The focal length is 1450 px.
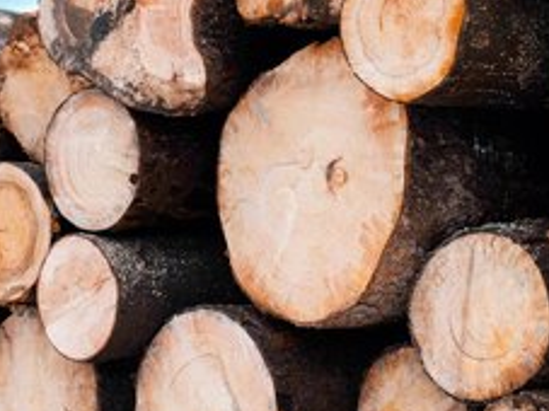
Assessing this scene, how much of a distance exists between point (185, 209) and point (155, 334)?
15.0 inches

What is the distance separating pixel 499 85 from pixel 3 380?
208 cm

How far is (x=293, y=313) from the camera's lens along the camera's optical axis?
3.88m

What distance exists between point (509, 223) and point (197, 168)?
43.8 inches

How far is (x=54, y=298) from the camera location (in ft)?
14.3

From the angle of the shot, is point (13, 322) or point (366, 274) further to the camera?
point (13, 322)

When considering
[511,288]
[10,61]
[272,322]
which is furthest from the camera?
[10,61]

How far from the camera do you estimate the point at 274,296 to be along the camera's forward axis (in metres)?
3.93

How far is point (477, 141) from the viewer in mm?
3764

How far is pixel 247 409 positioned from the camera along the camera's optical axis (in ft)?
13.1

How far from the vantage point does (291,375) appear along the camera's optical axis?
3.95 meters

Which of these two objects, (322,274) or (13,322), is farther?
(13,322)

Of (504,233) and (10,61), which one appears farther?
(10,61)

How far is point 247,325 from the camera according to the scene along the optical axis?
3.99 m

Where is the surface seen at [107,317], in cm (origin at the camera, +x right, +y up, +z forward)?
(-48, -32, 422)

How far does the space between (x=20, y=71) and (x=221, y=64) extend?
1.05m

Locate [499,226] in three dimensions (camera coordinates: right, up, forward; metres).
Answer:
(0.54, -0.05, 3.49)

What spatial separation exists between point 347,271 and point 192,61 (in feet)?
2.38

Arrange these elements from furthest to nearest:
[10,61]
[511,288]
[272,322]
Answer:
[10,61] > [272,322] > [511,288]

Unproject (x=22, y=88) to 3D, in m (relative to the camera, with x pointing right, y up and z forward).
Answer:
(-0.81, 0.38, 4.76)

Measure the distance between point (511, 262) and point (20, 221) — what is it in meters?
1.77

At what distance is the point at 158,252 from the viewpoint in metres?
4.35

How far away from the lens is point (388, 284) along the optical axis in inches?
146
